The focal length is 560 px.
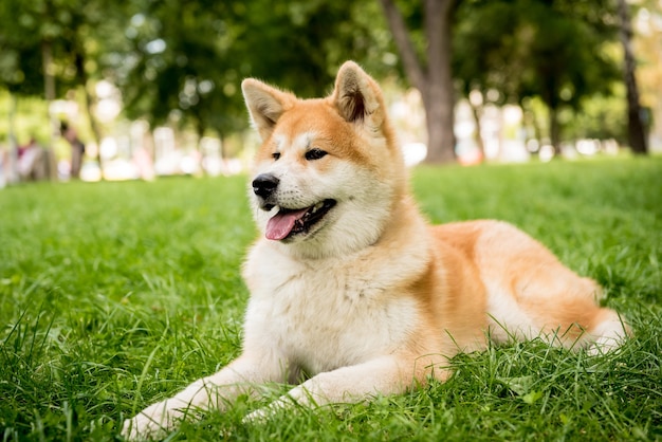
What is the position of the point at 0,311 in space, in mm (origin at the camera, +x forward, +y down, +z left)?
(3773, 607, 2219)

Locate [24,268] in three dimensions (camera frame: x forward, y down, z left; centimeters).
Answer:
(506, 42, 276)

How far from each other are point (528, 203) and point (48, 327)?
670 centimetres

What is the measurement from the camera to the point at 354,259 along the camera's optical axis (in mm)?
2770

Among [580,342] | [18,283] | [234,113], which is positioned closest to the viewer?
[580,342]

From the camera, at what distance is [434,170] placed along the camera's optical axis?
14.7 m

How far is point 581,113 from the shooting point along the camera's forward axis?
33875 mm

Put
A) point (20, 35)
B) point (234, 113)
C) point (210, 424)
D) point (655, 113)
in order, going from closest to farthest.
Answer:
point (210, 424), point (20, 35), point (234, 113), point (655, 113)

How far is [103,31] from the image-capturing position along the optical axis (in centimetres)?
2270

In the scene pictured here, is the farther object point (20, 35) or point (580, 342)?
point (20, 35)

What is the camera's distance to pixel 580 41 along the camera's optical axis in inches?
1033

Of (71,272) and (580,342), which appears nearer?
(580,342)

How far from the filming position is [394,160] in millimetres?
3047

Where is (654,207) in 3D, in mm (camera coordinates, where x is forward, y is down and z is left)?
(7359, -173, -4231)

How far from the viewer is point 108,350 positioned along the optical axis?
10.1 ft

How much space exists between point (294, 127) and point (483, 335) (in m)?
1.52

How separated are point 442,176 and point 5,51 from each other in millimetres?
20758

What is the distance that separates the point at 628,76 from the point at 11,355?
74.1 feet

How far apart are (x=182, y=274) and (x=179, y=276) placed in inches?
7.0

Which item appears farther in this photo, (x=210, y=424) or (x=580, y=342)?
(x=580, y=342)

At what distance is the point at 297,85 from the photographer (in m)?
29.5

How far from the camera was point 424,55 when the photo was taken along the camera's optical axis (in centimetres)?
2761

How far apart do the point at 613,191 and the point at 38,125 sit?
3783cm
